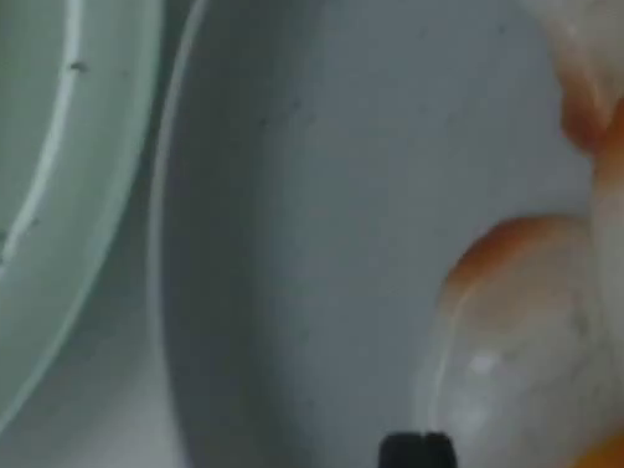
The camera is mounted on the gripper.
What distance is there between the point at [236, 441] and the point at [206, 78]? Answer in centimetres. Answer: 5.2 centimetres
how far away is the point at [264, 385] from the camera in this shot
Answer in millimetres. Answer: 167 millimetres
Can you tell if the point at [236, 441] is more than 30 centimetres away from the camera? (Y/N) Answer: N
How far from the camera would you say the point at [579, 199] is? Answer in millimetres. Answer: 167 millimetres
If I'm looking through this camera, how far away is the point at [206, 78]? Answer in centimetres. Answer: 15.2 centimetres
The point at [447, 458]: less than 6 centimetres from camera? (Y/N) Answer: N
